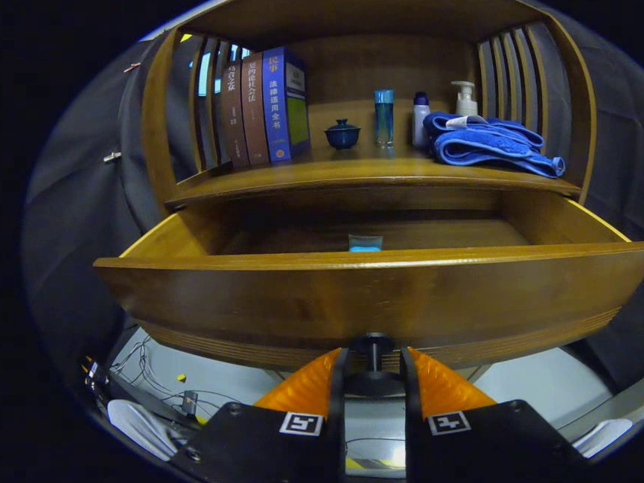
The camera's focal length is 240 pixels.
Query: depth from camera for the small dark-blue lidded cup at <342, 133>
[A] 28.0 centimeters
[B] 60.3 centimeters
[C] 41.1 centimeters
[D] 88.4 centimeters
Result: [C]
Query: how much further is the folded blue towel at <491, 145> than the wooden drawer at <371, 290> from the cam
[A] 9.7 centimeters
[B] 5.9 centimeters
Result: [A]
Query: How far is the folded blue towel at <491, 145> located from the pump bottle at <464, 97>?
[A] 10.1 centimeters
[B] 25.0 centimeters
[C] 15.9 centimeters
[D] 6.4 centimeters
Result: [B]
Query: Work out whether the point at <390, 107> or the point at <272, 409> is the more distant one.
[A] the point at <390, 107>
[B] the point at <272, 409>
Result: [A]
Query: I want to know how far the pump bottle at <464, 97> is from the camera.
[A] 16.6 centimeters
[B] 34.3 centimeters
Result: [B]
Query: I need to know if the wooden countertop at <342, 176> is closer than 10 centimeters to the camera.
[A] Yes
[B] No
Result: [B]
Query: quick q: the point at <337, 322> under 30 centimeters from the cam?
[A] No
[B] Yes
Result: [B]
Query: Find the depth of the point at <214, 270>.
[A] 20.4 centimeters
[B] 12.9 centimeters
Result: [B]
